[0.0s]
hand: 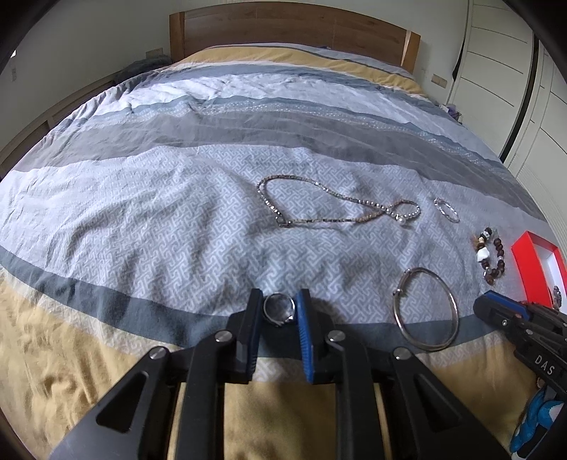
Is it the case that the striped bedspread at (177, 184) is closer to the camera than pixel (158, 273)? Nope
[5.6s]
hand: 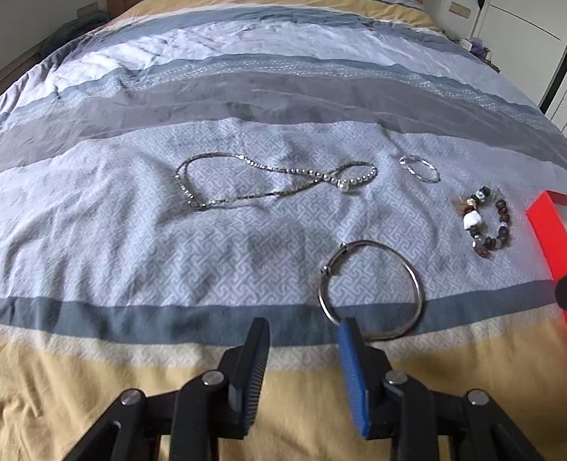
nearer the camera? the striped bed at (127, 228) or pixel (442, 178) The striped bed at (127, 228)
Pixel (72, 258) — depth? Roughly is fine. 0.16 metres
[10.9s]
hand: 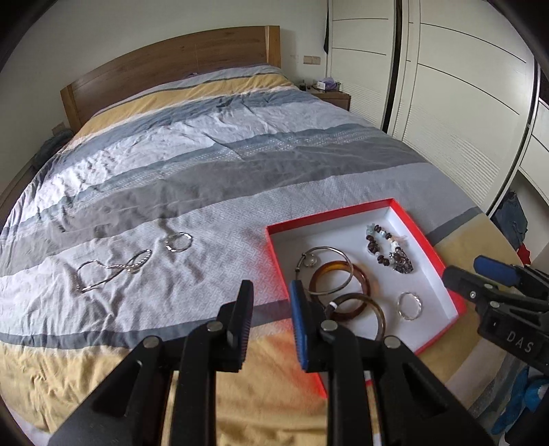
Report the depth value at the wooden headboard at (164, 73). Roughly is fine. 1.10 metres
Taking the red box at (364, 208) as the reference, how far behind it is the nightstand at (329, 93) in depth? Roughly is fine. 1.10 metres
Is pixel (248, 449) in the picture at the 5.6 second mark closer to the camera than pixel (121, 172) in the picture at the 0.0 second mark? Yep
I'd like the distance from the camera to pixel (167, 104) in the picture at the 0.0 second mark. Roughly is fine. 0.36 metres
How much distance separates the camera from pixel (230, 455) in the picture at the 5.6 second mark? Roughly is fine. 0.10 metres
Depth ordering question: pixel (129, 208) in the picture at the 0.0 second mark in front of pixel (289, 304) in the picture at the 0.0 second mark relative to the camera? Nope
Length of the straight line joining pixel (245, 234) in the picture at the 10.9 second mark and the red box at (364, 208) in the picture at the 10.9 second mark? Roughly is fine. 0.17 metres
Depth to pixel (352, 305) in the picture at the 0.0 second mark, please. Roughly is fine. 0.12 metres
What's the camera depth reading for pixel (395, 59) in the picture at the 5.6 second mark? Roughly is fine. 0.46 metres
